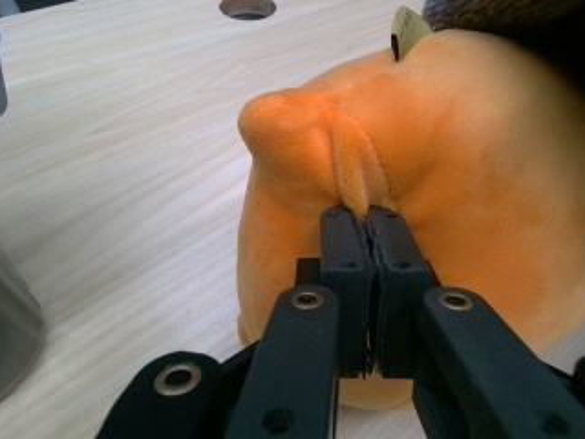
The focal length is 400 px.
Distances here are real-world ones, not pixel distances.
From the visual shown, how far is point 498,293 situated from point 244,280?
7.4 centimetres

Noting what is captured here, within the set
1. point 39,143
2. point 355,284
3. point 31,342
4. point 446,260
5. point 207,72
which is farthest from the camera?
point 207,72

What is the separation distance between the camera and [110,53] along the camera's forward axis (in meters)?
0.30

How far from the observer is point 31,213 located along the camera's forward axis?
0.21 m

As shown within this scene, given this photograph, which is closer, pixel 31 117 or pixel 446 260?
pixel 446 260

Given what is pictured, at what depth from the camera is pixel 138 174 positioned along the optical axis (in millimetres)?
231

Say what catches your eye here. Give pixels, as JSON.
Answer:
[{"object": "orange plush toy", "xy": [448, 183]}]

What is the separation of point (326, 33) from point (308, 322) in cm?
31.8

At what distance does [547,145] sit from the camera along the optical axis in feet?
0.36

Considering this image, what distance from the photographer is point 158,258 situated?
198mm

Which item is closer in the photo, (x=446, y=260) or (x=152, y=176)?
(x=446, y=260)

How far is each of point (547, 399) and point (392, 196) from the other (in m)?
0.06

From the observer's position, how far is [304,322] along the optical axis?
0.07 m

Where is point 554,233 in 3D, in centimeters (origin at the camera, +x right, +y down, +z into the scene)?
(7.5, 0.4, 10.8)

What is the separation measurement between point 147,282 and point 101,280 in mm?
21

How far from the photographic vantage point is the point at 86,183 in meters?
0.23

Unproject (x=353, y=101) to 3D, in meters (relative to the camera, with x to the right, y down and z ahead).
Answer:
(0.015, -0.029, 0.097)

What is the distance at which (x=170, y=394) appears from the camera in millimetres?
57
